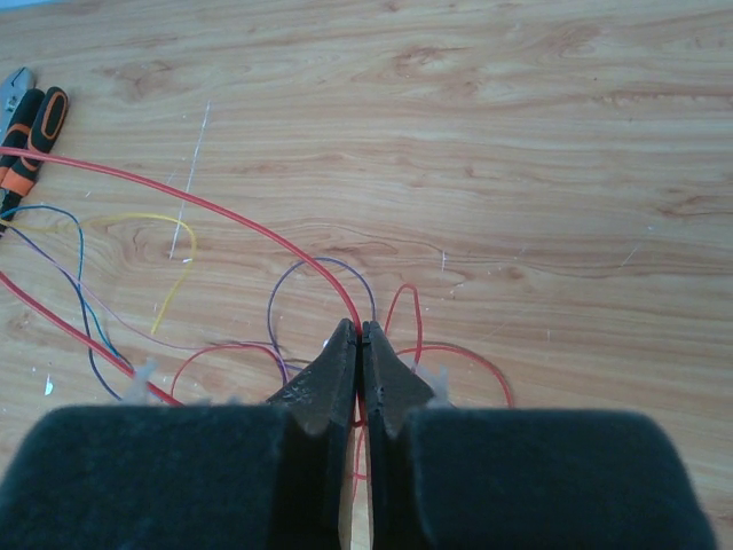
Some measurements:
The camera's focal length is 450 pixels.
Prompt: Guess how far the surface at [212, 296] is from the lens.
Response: 0.353 meters.

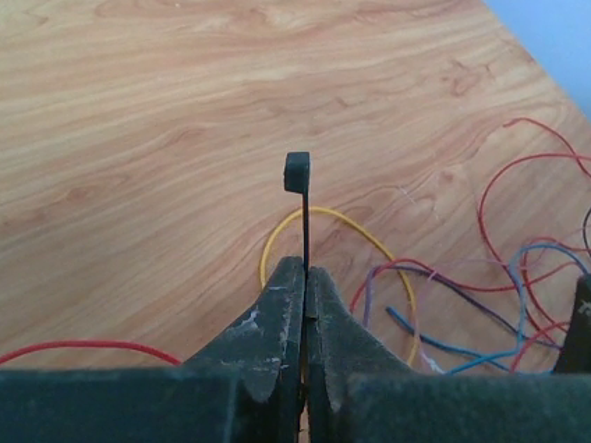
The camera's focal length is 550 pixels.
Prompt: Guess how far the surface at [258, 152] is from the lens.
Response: 0.275 meters.

